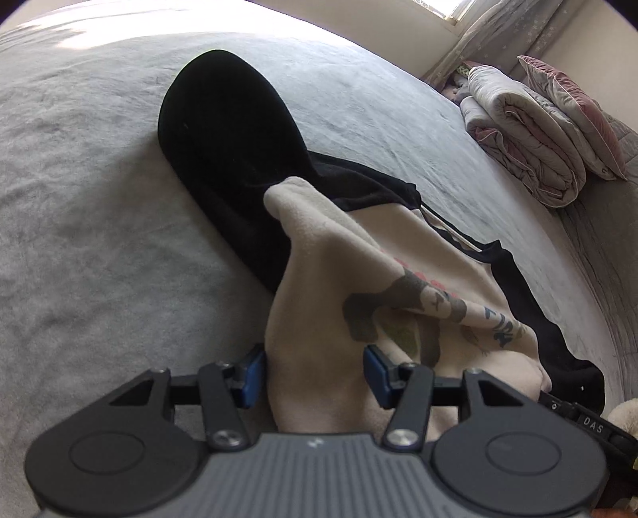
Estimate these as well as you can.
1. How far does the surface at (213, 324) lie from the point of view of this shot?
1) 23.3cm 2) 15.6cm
2)
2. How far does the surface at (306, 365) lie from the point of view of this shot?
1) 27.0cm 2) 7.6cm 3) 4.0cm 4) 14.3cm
4)
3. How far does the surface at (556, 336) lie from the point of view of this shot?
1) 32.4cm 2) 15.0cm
1)
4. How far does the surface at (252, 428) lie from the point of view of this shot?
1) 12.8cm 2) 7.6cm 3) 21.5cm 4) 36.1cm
1)
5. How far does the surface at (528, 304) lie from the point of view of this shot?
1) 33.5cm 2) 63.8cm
1)
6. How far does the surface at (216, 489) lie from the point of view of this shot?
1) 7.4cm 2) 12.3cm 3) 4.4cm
3)
